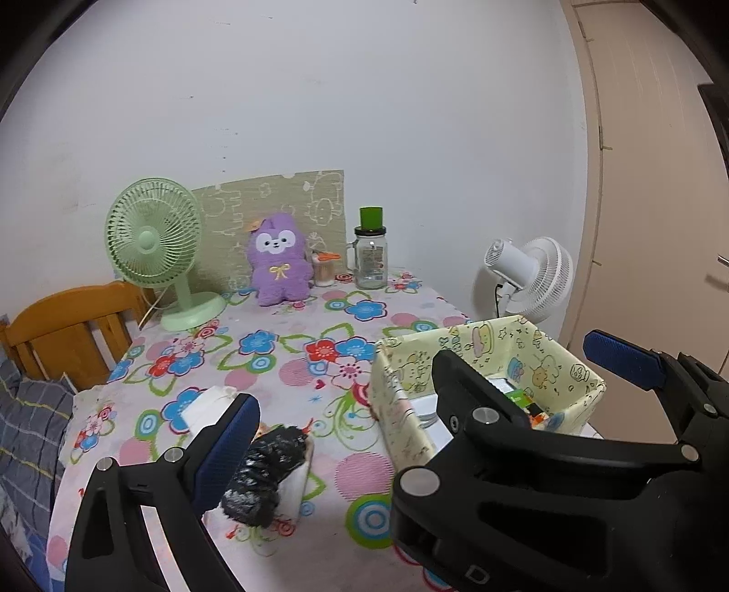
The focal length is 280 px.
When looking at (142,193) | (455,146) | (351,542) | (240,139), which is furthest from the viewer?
(455,146)

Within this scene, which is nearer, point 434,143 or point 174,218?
point 174,218

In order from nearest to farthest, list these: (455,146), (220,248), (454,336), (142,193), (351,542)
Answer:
1. (351,542)
2. (454,336)
3. (142,193)
4. (220,248)
5. (455,146)

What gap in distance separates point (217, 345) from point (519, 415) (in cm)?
50.0

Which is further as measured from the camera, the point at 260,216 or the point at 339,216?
the point at 339,216

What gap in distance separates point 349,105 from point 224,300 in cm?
58.5

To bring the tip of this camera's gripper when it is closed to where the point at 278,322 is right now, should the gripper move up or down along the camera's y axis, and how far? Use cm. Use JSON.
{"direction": "up", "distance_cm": 2.8}

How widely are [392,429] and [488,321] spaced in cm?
16.8

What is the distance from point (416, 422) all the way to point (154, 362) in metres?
0.482

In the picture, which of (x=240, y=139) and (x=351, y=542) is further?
(x=240, y=139)

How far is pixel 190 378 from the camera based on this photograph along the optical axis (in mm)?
372

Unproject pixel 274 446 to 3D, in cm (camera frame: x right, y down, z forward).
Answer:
(-8.2, 11.3, 22.0)

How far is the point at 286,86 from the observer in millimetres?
494

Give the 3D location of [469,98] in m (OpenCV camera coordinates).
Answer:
(0.311, -0.673, 0.619)

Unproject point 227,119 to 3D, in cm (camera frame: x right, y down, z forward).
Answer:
(-34.1, -48.4, 49.2)

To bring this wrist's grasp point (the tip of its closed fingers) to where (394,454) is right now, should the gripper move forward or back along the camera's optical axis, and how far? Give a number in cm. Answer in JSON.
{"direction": "forward", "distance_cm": 10.6}

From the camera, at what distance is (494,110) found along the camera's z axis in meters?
0.652

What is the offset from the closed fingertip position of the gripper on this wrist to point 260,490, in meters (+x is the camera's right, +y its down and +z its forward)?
(-0.086, 0.103, 0.052)

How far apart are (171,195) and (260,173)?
0.269 meters

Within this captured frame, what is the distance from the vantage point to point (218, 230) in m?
0.613

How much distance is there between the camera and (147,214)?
357mm

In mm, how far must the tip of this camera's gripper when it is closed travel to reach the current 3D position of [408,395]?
195

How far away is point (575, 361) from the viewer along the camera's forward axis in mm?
229

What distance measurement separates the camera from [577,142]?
2.514 feet

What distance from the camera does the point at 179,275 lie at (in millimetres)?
458

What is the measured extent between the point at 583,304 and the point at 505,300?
1.985ft

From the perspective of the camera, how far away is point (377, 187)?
690 mm
